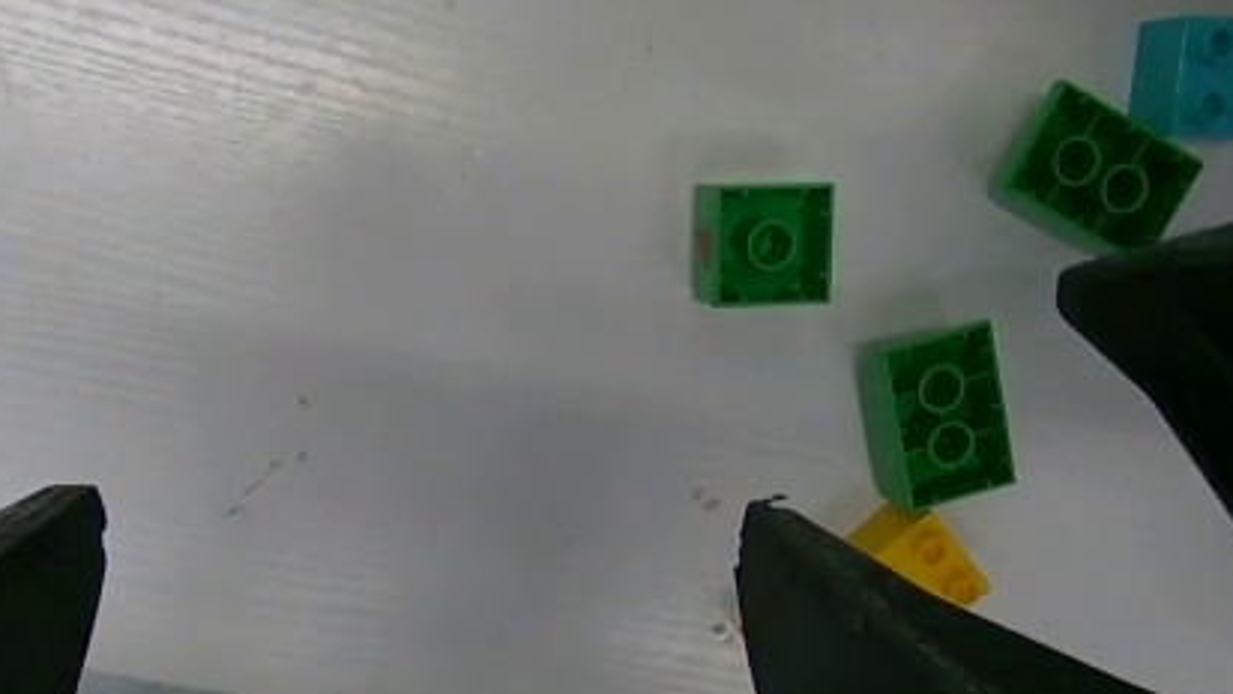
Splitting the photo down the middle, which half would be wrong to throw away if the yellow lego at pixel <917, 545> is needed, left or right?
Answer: right
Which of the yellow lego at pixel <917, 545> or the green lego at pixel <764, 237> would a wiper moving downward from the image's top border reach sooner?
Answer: the green lego
